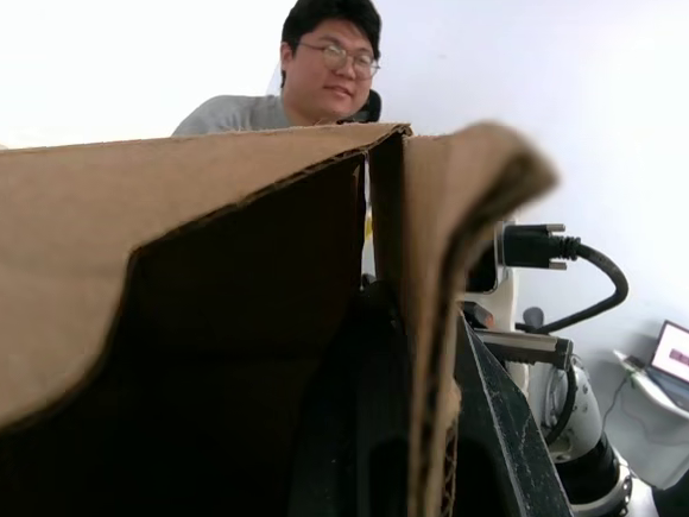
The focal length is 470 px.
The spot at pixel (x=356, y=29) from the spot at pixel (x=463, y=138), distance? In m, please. 0.976 m
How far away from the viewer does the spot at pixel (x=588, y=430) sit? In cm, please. 29.9 cm
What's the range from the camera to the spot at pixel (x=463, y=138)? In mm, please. 64 mm
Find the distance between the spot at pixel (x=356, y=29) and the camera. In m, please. 0.934 m
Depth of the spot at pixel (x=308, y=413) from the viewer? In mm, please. 66 mm
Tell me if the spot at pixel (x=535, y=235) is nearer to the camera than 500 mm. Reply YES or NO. YES
